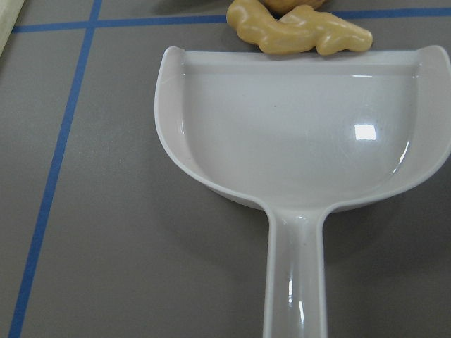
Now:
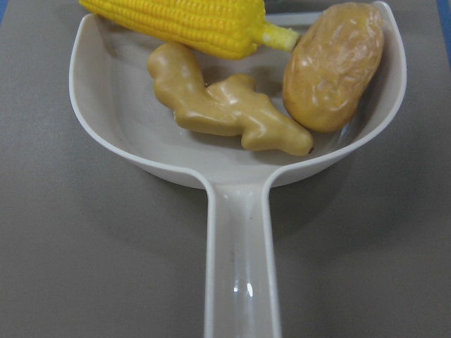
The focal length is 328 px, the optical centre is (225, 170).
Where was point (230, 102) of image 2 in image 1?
moved
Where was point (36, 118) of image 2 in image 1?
[121, 156]
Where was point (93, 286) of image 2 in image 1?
[178, 308]
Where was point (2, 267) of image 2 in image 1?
[99, 289]
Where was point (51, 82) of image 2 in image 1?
[132, 122]
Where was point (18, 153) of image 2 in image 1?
[107, 187]
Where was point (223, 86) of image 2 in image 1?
moved
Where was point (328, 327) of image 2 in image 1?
out of view
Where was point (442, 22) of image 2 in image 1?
out of view
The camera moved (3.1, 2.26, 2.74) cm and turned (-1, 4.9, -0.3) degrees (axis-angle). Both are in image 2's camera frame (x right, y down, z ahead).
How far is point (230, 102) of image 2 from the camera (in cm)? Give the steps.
Match in image 1: it moved, so can't triangulate
Depth by eye ≈ 21.8 cm
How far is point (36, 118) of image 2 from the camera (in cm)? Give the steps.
Match in image 1: (121, 156)
Lens distortion: small
Without the rotation = (121, 156) rotated by (1, -4.9, 0.3) degrees = (89, 149)
Parallax in x = 89 − 36 = 53 px
Pixels from centre = 89 − 225 = -136 px
Depth = (focal length × move right − pixels from centre × move ahead) / parallax = (328 × 3.1 − (-136) × 2.74) / 53 = (1016.8 − (-372.64)) / 53 = 1389.44 / 53 = 26.2 cm
